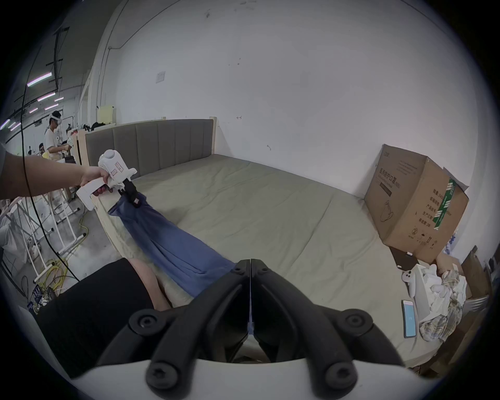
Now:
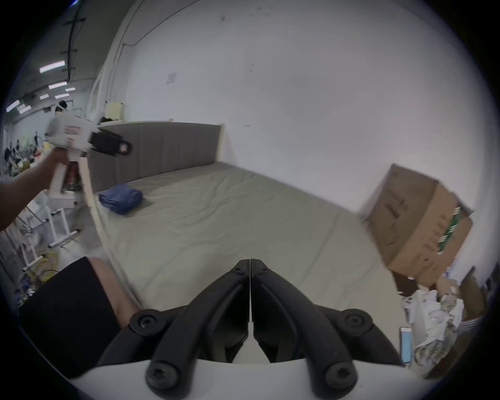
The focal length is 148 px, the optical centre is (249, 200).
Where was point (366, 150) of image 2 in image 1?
[356, 132]
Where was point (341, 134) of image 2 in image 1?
[331, 118]
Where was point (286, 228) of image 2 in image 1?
[281, 210]
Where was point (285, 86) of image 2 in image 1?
[273, 76]
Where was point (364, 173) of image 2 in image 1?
[356, 154]
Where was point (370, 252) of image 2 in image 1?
[366, 229]
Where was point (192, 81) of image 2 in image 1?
[182, 78]
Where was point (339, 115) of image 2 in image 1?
[327, 99]
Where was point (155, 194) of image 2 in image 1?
[156, 189]
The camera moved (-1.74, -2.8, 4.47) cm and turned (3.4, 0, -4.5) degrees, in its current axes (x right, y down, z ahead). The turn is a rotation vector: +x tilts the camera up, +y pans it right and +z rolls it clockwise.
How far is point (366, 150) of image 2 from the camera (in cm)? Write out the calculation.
Match in image 1: (356, 132)
Lens distortion: too large to triangulate
Depth by eye: about 84.2 cm
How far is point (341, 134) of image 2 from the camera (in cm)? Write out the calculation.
Match in image 1: (331, 118)
Lens distortion: too large to triangulate
Depth by eye: about 89.9 cm
